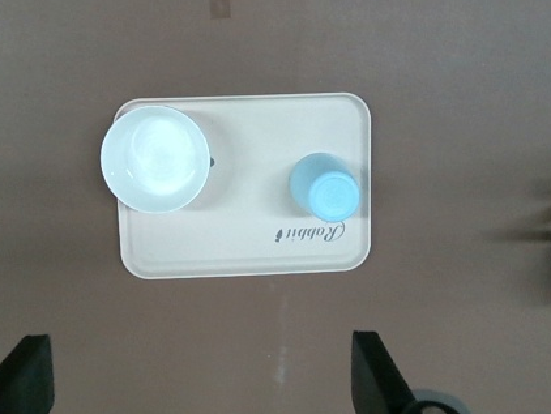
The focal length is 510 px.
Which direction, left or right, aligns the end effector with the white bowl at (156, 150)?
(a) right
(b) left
b
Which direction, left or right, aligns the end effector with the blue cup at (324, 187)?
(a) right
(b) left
a
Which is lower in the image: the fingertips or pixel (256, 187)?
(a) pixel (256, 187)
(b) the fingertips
b
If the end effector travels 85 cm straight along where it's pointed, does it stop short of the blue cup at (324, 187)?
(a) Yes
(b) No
b
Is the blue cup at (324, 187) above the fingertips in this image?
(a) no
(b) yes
b
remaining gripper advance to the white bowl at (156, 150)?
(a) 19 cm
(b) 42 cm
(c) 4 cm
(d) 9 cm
b
